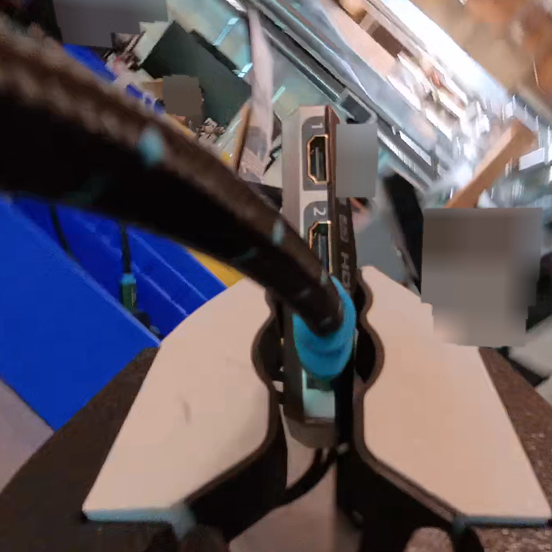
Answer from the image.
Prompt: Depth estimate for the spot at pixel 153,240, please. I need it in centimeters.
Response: The spot at pixel 153,240 sits about 48.4 centimeters away.

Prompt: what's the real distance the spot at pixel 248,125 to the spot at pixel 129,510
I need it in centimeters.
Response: Around 116.1 centimeters, point to point.

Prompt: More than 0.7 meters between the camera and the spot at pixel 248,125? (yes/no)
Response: yes

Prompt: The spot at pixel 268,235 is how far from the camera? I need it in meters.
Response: That's 0.057 meters.

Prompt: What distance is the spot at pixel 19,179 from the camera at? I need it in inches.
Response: Roughly 1.6 inches from the viewpoint.

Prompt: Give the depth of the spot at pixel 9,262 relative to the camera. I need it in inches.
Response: The depth is 11.7 inches.

